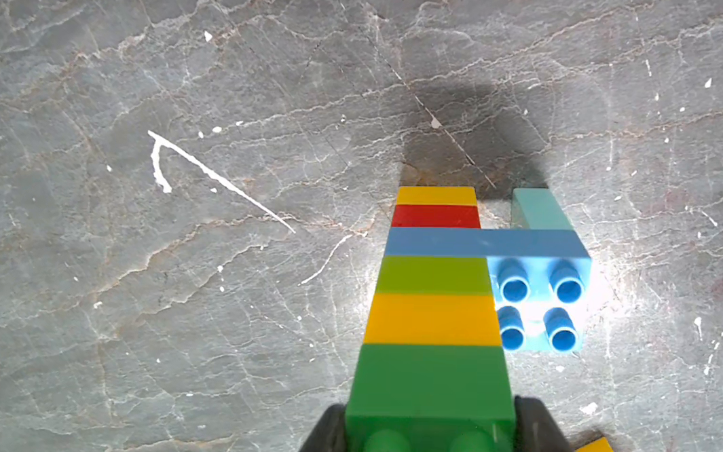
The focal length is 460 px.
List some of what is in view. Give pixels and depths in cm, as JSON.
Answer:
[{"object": "lego tower", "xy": [434, 313], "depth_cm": 10.8}]

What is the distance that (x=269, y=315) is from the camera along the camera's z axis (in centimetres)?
22.5

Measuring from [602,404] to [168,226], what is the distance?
0.217 metres

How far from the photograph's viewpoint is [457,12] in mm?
160

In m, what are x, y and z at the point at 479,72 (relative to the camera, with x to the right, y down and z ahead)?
(0.046, -0.056, 0.167)

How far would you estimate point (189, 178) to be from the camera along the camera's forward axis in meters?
0.205

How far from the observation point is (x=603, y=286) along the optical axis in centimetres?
19.3

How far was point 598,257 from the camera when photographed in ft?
0.617

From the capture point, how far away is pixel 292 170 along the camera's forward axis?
0.642 feet

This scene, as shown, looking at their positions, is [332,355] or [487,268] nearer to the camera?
[487,268]

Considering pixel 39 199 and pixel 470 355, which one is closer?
pixel 470 355

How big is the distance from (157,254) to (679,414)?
25.7cm

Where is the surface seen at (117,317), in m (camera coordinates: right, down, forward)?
(-0.111, 0.038, 0.239)

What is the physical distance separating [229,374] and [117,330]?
55mm

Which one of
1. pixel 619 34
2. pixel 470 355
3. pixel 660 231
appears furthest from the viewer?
pixel 660 231

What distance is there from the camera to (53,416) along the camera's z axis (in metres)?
0.269

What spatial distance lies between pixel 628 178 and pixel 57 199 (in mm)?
243

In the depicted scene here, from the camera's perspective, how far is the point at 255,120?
0.190 metres
